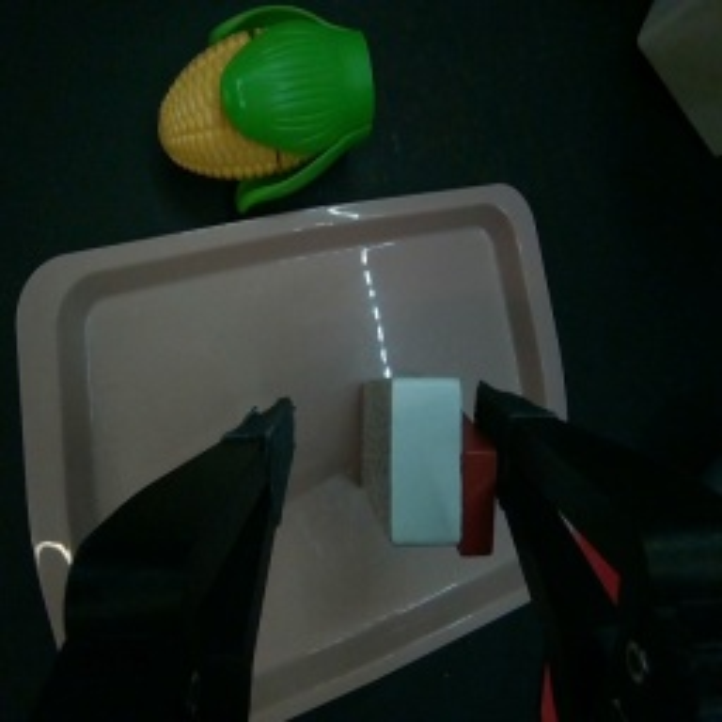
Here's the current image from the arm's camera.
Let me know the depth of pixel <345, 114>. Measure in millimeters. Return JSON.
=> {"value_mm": 192}
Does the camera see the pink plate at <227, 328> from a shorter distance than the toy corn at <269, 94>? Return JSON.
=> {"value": false}
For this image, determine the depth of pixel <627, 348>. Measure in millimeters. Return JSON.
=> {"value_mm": 279}
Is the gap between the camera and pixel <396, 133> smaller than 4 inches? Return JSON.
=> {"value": false}
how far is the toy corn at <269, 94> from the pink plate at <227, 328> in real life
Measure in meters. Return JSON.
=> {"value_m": 0.082}
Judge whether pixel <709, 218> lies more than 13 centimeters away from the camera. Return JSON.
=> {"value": true}
